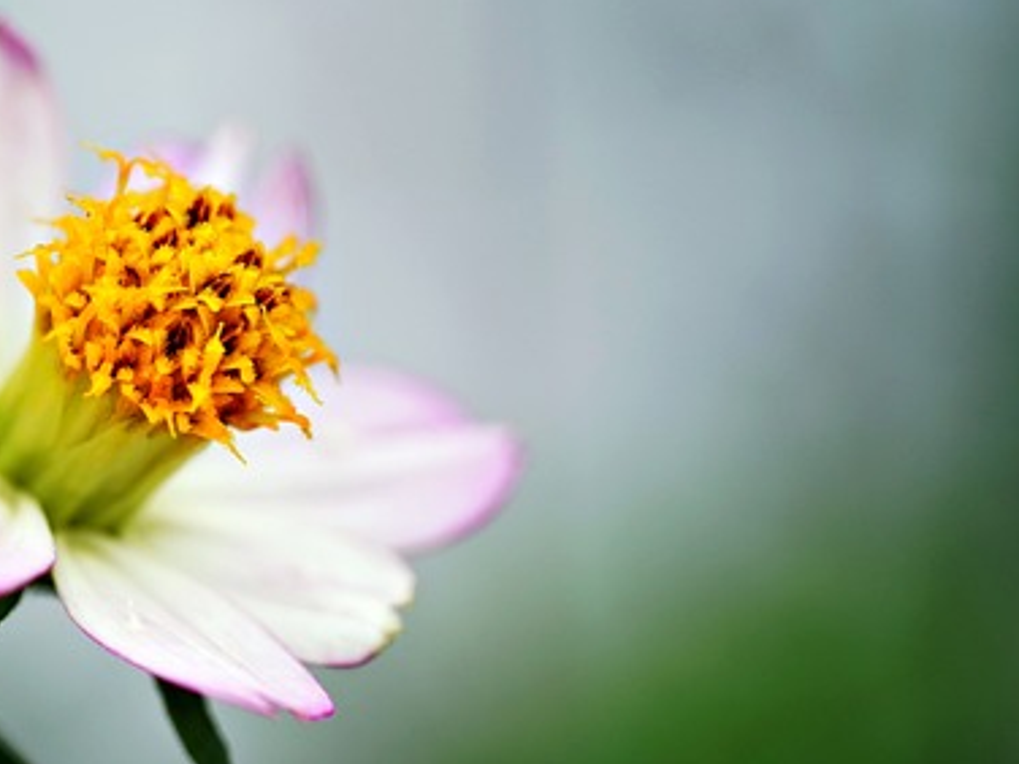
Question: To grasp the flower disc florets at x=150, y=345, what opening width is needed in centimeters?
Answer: 1.6

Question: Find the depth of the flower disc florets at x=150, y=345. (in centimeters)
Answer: 14.6

